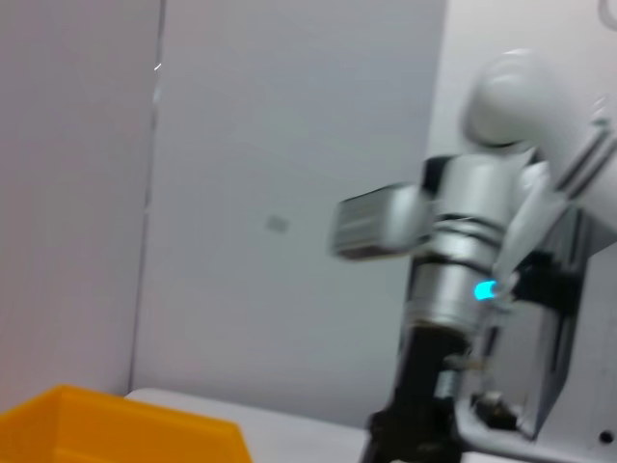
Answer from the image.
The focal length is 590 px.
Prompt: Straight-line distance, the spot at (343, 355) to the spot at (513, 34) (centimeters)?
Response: approx. 202.5 cm

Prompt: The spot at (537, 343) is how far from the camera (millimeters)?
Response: approx. 2247 mm

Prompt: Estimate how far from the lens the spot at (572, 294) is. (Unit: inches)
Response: approx. 76.3 in

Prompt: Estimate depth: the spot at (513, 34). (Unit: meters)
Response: approx. 2.441 m

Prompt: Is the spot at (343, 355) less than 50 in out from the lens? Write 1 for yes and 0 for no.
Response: 1

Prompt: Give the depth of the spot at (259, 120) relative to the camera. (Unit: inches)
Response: approx. 33.7 in

